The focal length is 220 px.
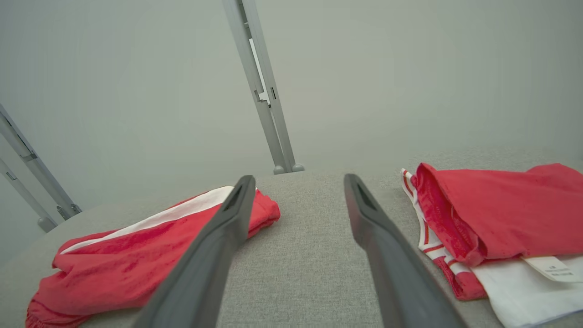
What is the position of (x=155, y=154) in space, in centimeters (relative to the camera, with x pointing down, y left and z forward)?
(-3.2, 50.8, 83.2)

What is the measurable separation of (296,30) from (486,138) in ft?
2.093

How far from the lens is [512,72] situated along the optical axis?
22.49 inches

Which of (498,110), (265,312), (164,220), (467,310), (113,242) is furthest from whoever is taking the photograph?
(498,110)

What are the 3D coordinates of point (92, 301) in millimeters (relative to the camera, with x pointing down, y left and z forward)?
(142, 203, 218)

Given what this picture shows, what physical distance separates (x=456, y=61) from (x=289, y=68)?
44.5cm

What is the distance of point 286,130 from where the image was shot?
725 millimetres

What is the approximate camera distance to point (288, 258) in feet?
0.846

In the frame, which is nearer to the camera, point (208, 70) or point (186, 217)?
point (186, 217)

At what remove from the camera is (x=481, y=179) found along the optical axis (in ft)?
0.810

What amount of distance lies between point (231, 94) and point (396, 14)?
49.9 centimetres

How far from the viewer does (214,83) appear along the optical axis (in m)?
0.689

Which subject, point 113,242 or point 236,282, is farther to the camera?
point 113,242

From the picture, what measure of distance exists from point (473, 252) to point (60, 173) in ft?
4.522

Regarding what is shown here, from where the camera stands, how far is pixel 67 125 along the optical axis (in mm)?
818

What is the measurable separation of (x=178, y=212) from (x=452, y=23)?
74.2 cm

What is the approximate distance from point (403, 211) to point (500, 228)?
4.03 inches

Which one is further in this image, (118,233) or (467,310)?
(118,233)

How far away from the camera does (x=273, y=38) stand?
60.8 cm

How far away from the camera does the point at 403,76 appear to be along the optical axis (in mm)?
611

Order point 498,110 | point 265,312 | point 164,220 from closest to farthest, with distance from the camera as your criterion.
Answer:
point 265,312 → point 164,220 → point 498,110

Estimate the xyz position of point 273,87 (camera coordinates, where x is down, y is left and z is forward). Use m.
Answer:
(-0.225, 0.051, 0.667)

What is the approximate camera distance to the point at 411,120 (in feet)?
2.174
